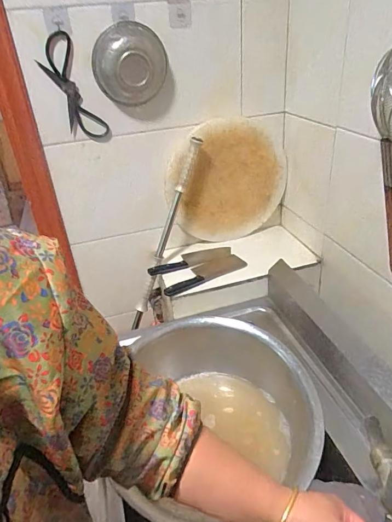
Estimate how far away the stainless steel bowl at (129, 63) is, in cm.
92.5
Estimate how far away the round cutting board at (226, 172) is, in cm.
119.9
